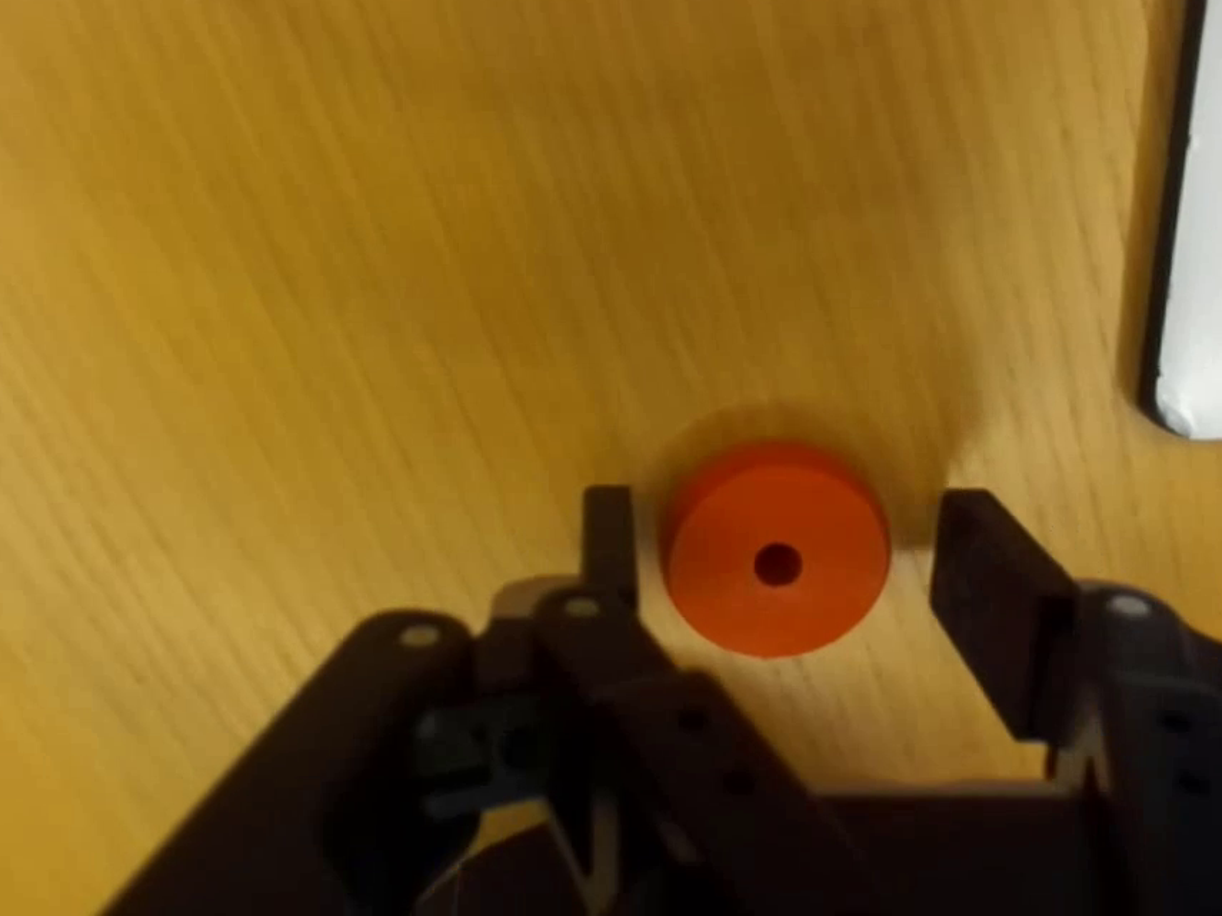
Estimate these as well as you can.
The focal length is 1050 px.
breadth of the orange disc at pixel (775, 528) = 4 cm
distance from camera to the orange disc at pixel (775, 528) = 16 cm
